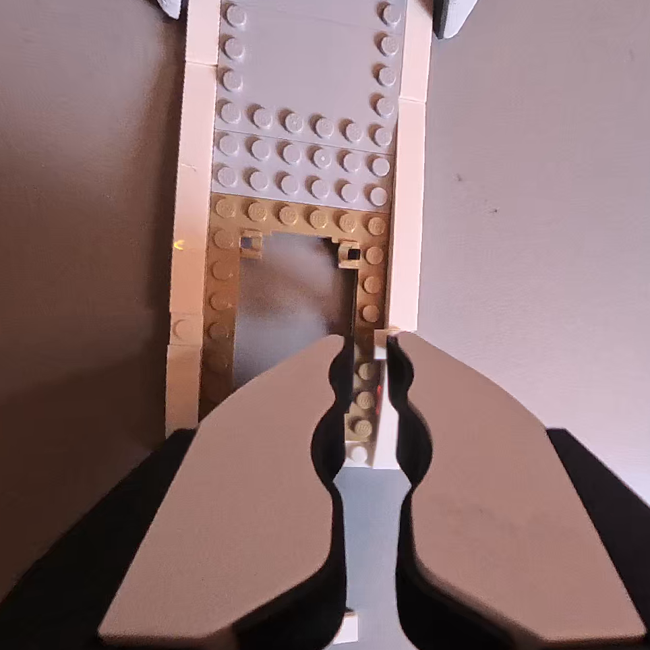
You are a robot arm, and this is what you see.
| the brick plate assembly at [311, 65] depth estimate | 15.4 cm |
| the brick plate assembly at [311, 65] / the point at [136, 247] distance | 6.8 cm |
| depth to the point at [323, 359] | 11.5 cm |
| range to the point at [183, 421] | 14.5 cm |
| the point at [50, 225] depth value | 15.0 cm |
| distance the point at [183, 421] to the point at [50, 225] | 6.1 cm |
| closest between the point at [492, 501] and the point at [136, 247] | the point at [492, 501] |
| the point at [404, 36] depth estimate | 15.8 cm |
